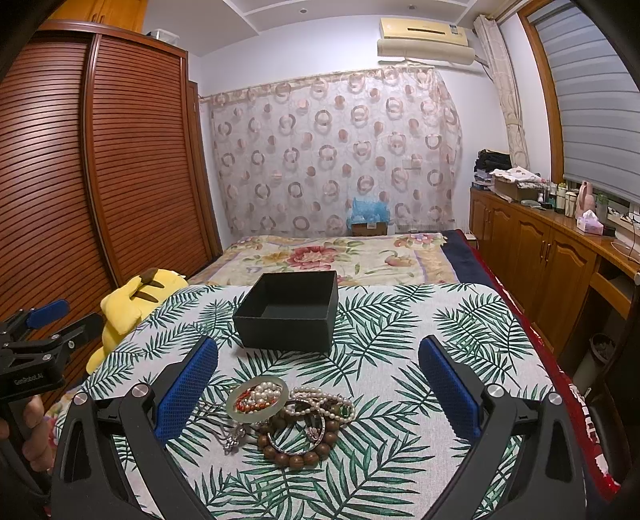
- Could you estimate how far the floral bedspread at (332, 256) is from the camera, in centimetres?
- About 131.3 cm.
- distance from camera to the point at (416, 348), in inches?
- About 11.5 in.
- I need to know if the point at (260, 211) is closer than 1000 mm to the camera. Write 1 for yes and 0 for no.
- 0
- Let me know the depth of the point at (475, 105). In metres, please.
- About 1.507 m.
